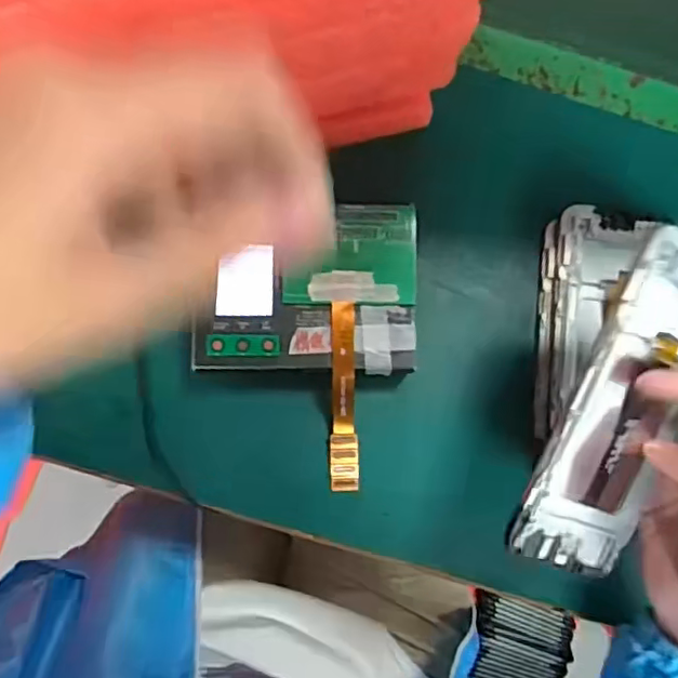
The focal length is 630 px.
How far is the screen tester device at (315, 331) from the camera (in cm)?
36.6
